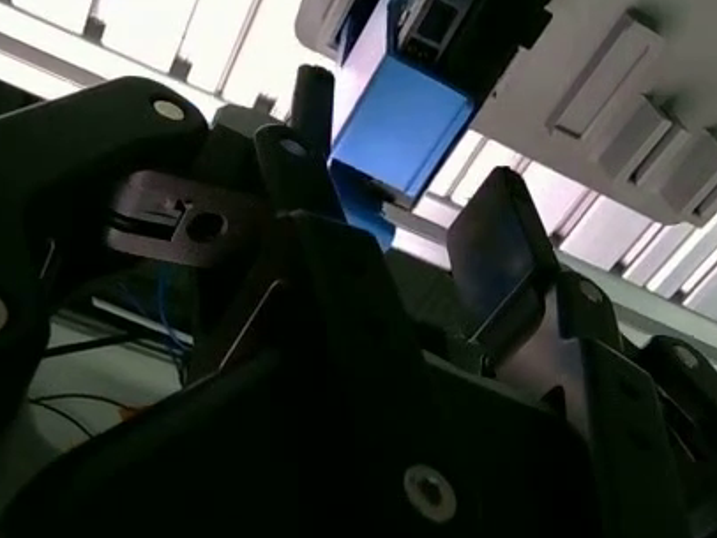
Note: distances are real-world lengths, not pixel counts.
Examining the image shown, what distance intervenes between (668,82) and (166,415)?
28.5 cm

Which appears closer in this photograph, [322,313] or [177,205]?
[322,313]

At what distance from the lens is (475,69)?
0.464 ft

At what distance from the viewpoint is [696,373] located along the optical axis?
0.115m

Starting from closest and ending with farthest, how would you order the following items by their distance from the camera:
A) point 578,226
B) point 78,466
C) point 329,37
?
point 78,466
point 329,37
point 578,226

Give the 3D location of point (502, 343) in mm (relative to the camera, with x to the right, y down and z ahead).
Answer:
(25, 13, 124)

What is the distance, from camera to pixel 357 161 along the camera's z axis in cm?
15.2

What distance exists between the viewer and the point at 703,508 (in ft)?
0.324

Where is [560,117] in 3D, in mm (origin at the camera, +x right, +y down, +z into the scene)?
(87, -65, 296)

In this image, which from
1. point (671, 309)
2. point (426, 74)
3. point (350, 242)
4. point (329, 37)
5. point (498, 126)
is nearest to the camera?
point (350, 242)

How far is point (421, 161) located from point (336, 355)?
0.084 m

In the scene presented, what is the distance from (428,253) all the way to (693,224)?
0.124 m

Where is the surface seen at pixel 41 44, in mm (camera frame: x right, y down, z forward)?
(-140, -99, 298)

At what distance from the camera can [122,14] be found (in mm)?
289

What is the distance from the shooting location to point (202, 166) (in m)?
0.108

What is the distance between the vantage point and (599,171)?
317 mm

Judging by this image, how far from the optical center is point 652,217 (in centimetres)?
33.6

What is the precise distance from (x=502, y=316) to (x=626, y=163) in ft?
0.646

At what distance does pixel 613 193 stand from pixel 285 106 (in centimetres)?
15.8

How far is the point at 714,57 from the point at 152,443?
11.67 inches

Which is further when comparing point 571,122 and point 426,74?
point 571,122

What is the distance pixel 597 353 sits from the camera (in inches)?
3.87
